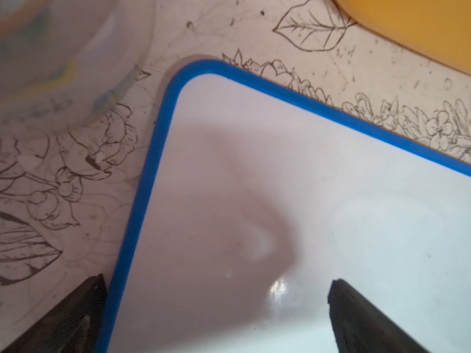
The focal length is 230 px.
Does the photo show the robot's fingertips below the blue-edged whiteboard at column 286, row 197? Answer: Yes
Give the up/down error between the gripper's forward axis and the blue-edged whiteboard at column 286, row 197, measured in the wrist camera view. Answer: Up 2.0 centimeters
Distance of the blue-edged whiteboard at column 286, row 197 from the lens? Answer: 11.6 centimeters
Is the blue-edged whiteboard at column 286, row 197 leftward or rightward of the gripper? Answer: Right
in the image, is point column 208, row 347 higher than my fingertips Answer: No
